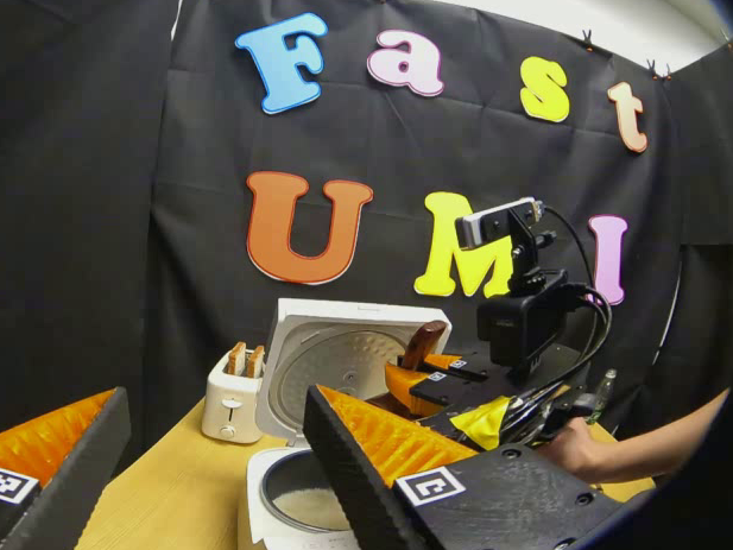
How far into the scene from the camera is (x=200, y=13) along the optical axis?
0.767 metres

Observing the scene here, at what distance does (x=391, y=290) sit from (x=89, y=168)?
2.509 ft

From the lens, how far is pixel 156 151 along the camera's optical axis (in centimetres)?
77.2

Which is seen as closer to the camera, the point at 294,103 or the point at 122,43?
the point at 122,43

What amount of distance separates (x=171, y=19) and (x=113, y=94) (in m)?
0.361

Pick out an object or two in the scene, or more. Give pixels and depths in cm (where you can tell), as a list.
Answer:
- white toaster [229,386]: 60.0 cm
- white rice cooker [294,544]
- wooden table [163,537]

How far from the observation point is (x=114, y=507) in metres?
0.359

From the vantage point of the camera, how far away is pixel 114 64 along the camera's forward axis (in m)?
0.563

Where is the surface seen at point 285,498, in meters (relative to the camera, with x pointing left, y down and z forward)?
(0.075, 0.356, 0.439)

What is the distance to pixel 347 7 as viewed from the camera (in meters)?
0.837

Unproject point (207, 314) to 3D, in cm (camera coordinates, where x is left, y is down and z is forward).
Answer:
(38.6, 11.7, 87.4)

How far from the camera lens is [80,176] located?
1.844ft

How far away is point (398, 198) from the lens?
930 millimetres

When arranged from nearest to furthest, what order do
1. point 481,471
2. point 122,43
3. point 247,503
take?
point 481,471 → point 247,503 → point 122,43

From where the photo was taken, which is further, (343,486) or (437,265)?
(437,265)

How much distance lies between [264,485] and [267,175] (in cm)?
76.7

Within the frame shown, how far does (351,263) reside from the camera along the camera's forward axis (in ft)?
3.036

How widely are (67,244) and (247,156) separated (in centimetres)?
50.0
